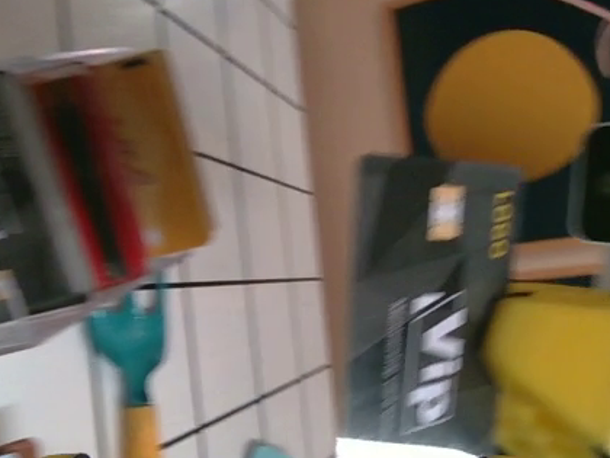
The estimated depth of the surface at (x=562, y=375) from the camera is 13.2 cm.
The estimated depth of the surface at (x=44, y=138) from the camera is 21.4 cm.
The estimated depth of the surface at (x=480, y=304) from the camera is 13.3 cm.
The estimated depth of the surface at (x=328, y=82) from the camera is 75.4 cm.
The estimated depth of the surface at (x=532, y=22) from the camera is 68.4 cm.
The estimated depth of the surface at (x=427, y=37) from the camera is 72.1 cm.
